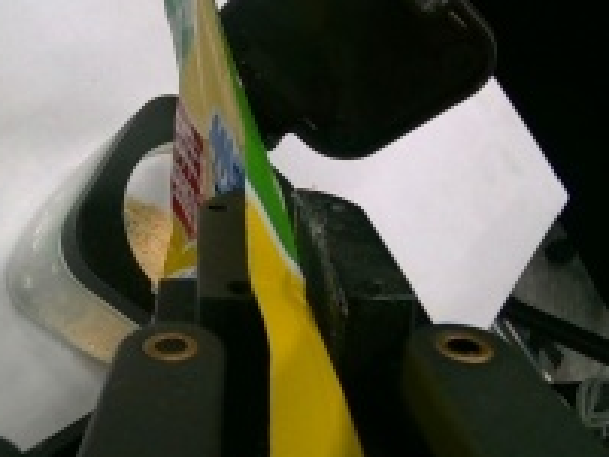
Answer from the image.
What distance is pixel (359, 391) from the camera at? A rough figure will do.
Approximately 8 centimetres.

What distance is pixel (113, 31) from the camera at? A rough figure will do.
Approximately 31 centimetres.

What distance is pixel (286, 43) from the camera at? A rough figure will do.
Approximately 22 centimetres.

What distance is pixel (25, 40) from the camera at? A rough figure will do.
Approximately 28 centimetres.

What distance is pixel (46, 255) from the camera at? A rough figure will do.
Approximately 25 centimetres.

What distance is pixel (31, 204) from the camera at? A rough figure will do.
Approximately 26 centimetres.

